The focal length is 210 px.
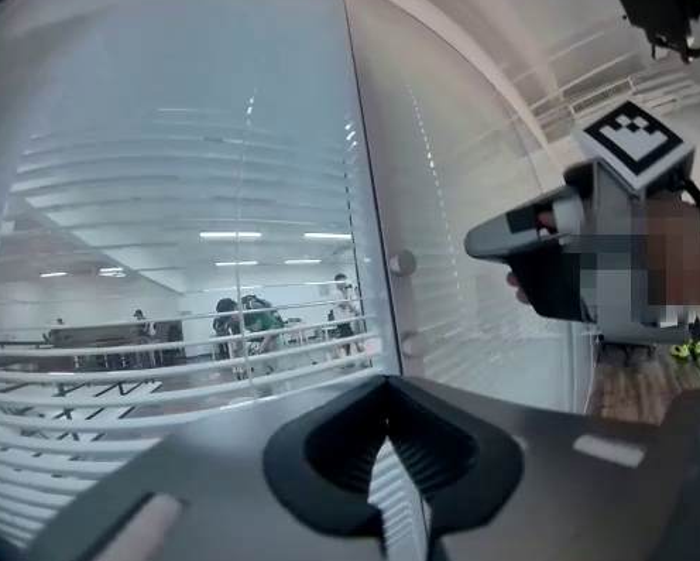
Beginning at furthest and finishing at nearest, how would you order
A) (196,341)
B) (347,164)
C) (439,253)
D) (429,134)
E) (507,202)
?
1. (507,202)
2. (429,134)
3. (439,253)
4. (347,164)
5. (196,341)

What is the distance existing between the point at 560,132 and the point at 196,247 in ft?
10.499

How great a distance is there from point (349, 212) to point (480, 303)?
0.263m

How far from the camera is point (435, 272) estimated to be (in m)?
0.278

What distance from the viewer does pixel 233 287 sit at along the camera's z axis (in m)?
0.175

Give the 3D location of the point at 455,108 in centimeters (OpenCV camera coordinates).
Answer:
(26.0, -46.1, 42.5)

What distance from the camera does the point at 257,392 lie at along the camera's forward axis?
0.555ft

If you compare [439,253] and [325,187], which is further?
[439,253]

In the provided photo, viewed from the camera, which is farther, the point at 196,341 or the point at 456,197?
the point at 456,197

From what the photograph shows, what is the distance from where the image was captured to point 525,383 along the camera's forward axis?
0.368 m

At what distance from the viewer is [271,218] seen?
0.197m

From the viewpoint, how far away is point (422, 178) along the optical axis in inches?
11.85

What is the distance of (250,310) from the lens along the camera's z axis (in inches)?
7.03

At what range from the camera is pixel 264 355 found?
0.583 ft

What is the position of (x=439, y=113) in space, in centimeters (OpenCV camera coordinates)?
(18.8, -37.9, 37.7)

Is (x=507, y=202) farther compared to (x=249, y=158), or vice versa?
(x=507, y=202)

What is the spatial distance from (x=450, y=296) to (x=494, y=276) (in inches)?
6.07

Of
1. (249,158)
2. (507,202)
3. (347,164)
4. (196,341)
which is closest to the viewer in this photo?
(196,341)

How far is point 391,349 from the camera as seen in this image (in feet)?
0.743

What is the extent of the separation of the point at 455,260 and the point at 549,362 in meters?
0.558

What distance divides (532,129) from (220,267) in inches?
85.02

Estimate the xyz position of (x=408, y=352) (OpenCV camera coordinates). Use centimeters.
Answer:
(6.6, 8.4, 23.2)

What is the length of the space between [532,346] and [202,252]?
2.152ft
